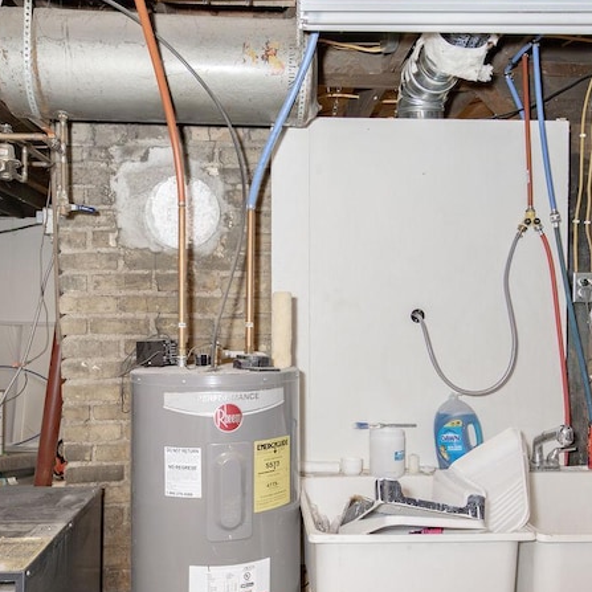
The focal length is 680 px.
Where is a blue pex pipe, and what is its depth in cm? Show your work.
Pixel: (281, 119)
Edges: (246, 207), (317, 32)
Span in the image = sqrt((317 - 246)**2 + (207 - 32)**2) = 189 px
Actual span ~ 55.5 cm
Distance = focal length * actual span / span in the image = 680 * 55.5 / 189 = 199.7 cm
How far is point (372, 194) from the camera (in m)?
2.27
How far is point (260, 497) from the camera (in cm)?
168.9
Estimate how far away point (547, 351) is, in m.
2.31
